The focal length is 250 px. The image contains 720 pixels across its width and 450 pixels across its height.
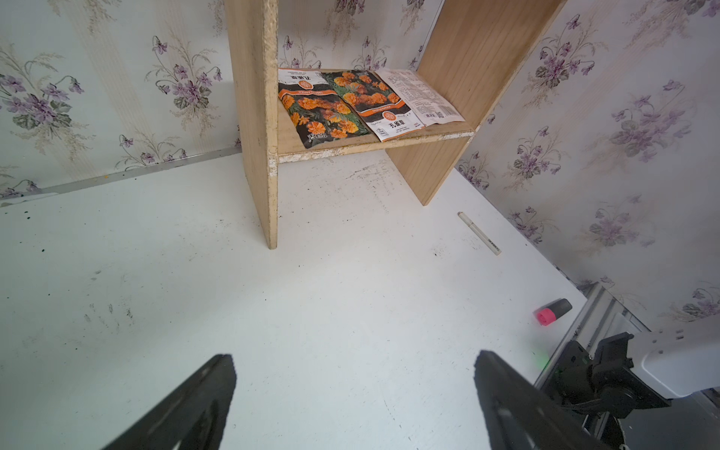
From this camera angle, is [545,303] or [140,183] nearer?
[140,183]

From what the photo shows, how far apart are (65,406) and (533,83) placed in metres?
1.014

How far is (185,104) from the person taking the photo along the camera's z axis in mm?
501

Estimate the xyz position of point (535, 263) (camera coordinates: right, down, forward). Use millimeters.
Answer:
(450, 98, 630)

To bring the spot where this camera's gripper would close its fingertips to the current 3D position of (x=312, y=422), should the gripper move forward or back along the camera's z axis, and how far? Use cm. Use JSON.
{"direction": "forward", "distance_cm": 25.4}

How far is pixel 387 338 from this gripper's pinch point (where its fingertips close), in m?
0.374

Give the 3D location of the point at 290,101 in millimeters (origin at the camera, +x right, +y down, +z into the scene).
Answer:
(-94, -163, 366)

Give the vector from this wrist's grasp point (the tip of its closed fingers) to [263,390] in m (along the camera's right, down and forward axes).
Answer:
(-0.130, 0.172, 0.260)

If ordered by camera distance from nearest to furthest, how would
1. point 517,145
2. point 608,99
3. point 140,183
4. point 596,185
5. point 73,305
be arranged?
point 73,305 < point 140,183 < point 608,99 < point 596,185 < point 517,145

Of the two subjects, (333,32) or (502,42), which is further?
(333,32)

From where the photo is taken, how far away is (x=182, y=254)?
0.431 metres

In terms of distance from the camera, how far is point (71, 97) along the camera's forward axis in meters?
0.397

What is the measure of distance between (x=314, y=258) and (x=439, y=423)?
0.322 metres

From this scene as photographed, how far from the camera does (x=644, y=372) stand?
0.333 metres

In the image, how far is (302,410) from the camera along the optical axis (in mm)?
354

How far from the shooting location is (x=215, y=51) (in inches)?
18.64

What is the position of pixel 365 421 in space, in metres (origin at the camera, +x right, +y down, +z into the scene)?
(0.014, 0.271, 0.366)

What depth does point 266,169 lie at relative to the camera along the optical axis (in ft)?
1.083

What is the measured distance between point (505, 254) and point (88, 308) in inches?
31.27

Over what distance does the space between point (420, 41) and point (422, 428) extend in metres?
0.898

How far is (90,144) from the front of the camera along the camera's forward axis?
0.451 meters

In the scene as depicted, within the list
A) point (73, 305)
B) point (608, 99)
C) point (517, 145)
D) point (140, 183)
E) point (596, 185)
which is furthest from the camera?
point (517, 145)

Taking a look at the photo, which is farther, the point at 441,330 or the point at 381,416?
the point at 441,330

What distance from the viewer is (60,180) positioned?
458 millimetres

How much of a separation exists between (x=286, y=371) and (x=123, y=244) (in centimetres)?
33.2

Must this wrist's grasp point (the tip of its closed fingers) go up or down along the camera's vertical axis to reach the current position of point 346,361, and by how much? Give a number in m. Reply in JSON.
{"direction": "down", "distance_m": 0.158}

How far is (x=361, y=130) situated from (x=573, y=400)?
0.550m
